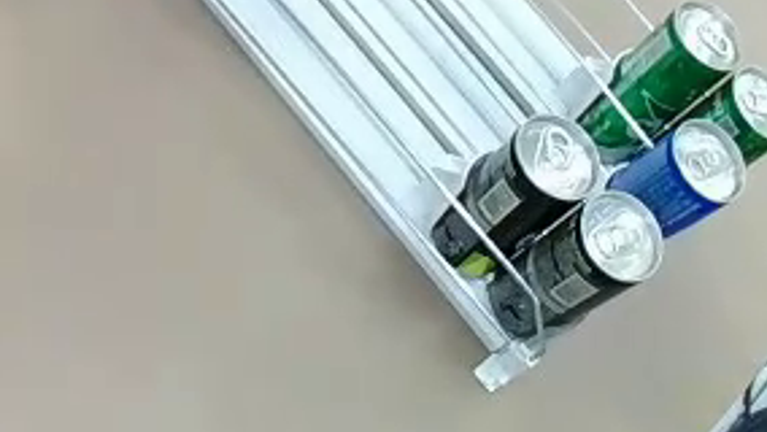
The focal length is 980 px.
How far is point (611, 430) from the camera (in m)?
0.613
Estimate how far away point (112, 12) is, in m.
0.584
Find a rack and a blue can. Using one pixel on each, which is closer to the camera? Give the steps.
Rack: at (406, 49), depth ≈ 64.6 cm
Blue can: at (687, 176), depth ≈ 51.8 cm
Comparison: 51.8 < 64.6
Closer to the camera: blue can
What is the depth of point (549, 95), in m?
0.678
